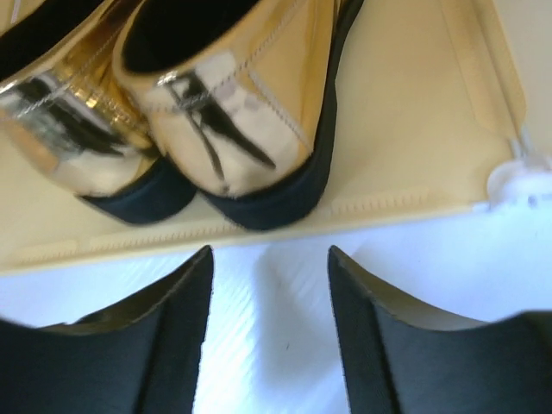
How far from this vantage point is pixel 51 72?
0.402ft

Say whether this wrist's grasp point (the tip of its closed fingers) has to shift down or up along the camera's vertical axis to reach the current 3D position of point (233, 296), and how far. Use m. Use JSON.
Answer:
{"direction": "down", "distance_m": 0.027}

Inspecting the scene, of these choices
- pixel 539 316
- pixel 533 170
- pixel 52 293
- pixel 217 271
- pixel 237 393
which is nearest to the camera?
pixel 539 316

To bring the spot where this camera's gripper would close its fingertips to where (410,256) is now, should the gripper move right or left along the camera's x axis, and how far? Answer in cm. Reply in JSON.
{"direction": "right", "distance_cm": 7.0}

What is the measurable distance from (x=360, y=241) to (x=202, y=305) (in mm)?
90

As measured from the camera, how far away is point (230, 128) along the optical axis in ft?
0.38

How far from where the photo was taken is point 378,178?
0.18 meters

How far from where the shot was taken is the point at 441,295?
0.518 feet

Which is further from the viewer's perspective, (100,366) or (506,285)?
(506,285)

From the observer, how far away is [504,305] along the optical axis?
0.15m

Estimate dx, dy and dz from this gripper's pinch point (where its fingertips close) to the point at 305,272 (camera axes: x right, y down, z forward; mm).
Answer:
(18, 14, 29)

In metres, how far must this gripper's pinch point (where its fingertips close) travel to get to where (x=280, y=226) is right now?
0.03

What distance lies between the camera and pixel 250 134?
12.2 cm

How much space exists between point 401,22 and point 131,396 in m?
0.23

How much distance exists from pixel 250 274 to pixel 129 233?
0.275 ft

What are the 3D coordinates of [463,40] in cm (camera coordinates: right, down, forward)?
(10.9, -9.6, 19.2)

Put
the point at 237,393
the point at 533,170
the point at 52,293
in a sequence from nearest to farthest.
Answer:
the point at 533,170
the point at 237,393
the point at 52,293

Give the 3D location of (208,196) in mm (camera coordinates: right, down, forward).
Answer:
(-30, -5, 155)

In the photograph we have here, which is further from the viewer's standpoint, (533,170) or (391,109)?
(391,109)

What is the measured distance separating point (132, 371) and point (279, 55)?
0.10m

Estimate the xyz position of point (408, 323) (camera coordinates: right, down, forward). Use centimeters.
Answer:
(2.7, 2.3, 6.7)

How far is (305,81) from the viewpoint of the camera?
0.447 feet

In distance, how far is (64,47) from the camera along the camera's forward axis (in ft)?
0.41

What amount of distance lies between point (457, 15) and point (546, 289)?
0.16 m

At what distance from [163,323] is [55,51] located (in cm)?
10.8

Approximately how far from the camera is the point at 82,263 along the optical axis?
0.21m
